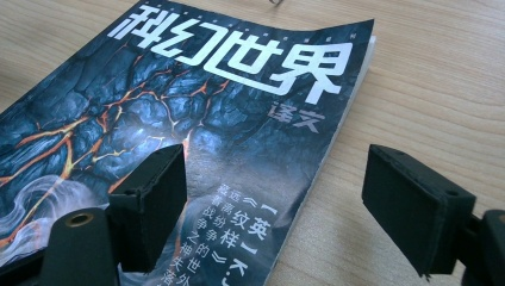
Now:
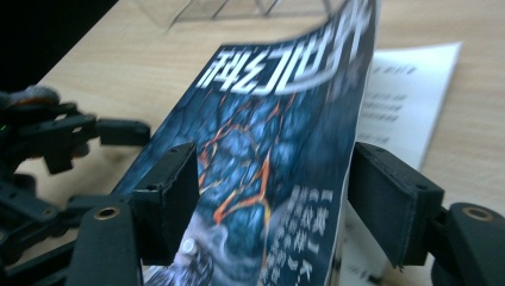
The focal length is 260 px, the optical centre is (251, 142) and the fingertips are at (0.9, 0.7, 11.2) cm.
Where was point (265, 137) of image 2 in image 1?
[186, 114]
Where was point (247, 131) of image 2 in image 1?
[164, 100]
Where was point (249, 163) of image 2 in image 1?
[163, 137]
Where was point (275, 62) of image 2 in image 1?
[208, 34]
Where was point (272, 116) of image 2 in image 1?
[197, 92]
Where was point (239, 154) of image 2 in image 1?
[151, 124]
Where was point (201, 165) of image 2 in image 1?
[100, 127]
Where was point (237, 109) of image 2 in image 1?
[155, 72]
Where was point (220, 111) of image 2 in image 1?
[133, 71]
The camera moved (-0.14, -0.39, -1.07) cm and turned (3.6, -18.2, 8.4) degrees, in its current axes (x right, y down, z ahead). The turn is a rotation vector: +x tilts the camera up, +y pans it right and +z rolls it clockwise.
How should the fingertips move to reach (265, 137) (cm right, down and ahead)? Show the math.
Match in image 1: (186, 114)
Lens distortion: small
With the camera's turn undone = (186, 114) rotated by (-3.6, 18.2, -8.4) degrees = (268, 135)
Parallax in x = 268 - 265 = 3 px, too small to triangulate
Depth by eye ≈ 16.0 cm
Right of the camera = (x - centre x) · depth / focal length = (265 - 251) · 16.0 / 260 = 0.9 cm
Down from the camera = (y - centre y) · depth / focal length = (137 - 142) · 16.0 / 260 = -0.3 cm
From the fingertips = (right, down, depth) - fingertips = (0.9, -0.3, 16.0) - (0.9, 0.7, 11.2) = (0.0, -1.0, 4.8) cm
Between the fingers? no
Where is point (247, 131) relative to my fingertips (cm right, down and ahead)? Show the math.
Match in image 1: (164, 100)
Lens distortion: small
With the camera's turn undone = (164, 100) rotated by (-3.6, 18.2, -8.4) degrees = (246, 125)
Parallax in y = 125 - 131 = -6 px, too small to triangulate
Depth by eye ≈ 17.0 cm
Right of the camera = (x - centre x) · depth / focal length = (247 - 251) · 17.0 / 260 = -0.3 cm
Down from the camera = (y - centre y) · depth / focal length = (131 - 142) · 17.0 / 260 = -0.7 cm
From the fingertips = (right, down, depth) - fingertips = (-0.3, -0.7, 17.0) - (0.9, 0.7, 11.2) = (-1.2, -1.4, 5.8) cm
Between the fingers? no
